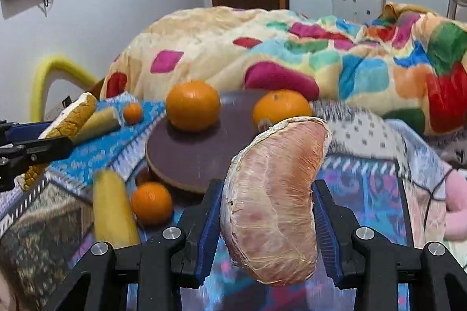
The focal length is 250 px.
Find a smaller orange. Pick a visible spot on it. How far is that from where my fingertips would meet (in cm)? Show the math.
Where the fingertips would meet: at (267, 195), depth ≈ 12.9 cm
Smaller orange: at (280, 105), depth ≈ 24.6 cm
Ahead = object depth - fingertip depth = 24.6 - 12.9 = 11.7 cm
Right of the fingertips ≈ 1.4 cm
Down from the fingertips ≈ -5.9 cm
Distance = sqrt(ahead^2 + right^2 + down^2) = sqrt(11.7^2 + 1.4^2 + (-5.9)^2) = 13.2 cm
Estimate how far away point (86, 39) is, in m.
1.14
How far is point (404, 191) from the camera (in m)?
0.20
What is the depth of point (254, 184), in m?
0.10
